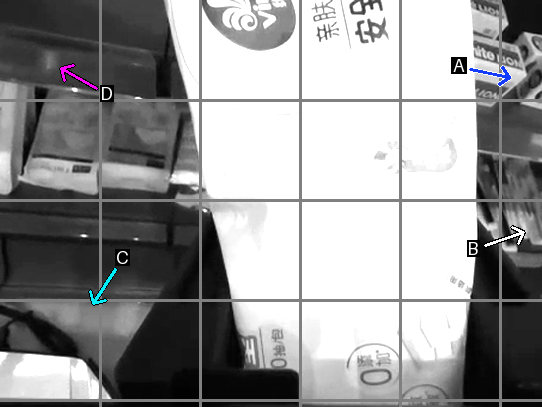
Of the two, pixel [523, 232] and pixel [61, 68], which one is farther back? pixel [523, 232]
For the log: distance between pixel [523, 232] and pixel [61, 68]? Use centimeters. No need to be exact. 92 cm
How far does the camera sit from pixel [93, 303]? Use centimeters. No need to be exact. 108 cm
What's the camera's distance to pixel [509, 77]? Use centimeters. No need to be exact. 37 cm
